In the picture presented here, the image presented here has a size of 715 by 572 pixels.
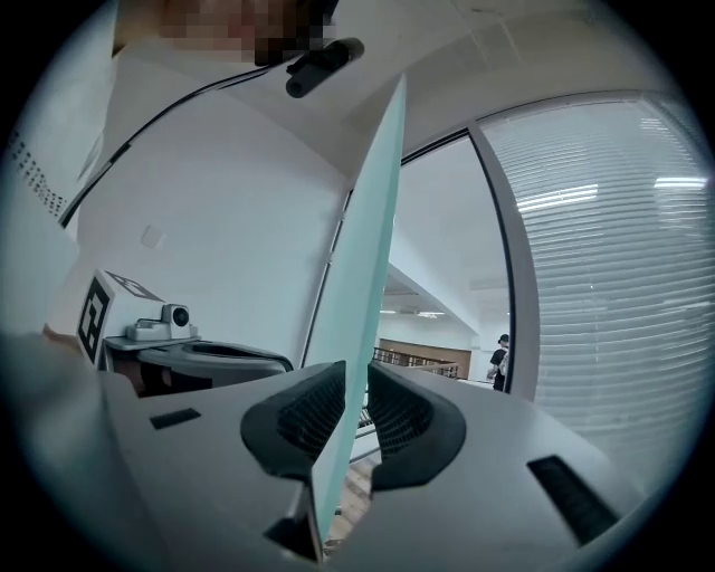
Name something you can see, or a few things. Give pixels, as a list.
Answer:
- glass door [381,223]

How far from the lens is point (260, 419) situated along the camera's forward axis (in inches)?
1.88
